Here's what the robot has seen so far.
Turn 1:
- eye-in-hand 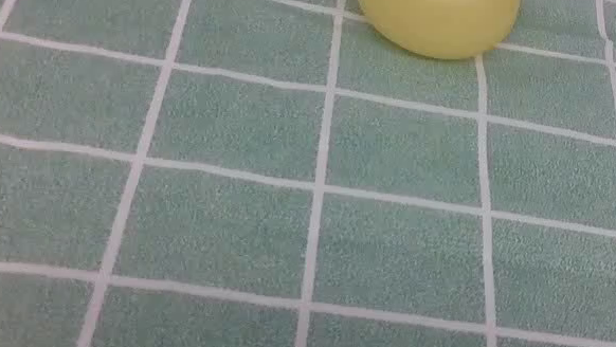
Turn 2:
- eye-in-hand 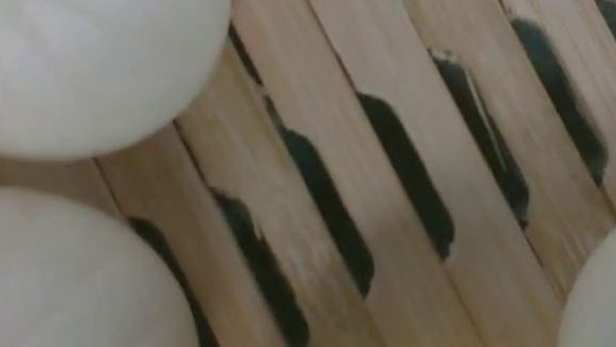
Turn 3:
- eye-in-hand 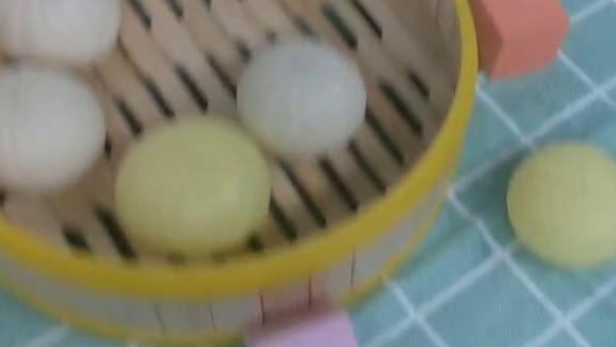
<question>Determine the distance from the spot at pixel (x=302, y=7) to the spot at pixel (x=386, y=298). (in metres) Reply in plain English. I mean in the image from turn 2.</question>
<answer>The segment joining the spot at pixel (x=302, y=7) and the spot at pixel (x=386, y=298) has a length of 0.049 metres.</answer>
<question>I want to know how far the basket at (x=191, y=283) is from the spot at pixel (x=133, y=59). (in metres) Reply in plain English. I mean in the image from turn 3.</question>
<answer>The distance of the basket at (x=191, y=283) from the spot at pixel (x=133, y=59) is about 0.128 metres.</answer>
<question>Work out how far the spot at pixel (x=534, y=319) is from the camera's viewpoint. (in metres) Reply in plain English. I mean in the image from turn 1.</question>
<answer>Judging by eye, the spot at pixel (x=534, y=319) is 0.245 metres from the camera.</answer>
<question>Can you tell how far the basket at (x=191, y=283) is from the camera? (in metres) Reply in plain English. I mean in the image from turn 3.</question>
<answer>The camera is separated from the basket at (x=191, y=283) by 0.330 metres.</answer>
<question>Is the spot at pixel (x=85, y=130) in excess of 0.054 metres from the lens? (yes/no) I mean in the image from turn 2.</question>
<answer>yes</answer>
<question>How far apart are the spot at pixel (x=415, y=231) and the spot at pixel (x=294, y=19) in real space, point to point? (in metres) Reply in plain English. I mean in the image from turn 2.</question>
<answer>The spot at pixel (x=294, y=19) lies at a distance from the spot at pixel (x=415, y=231) of about 0.040 metres.</answer>
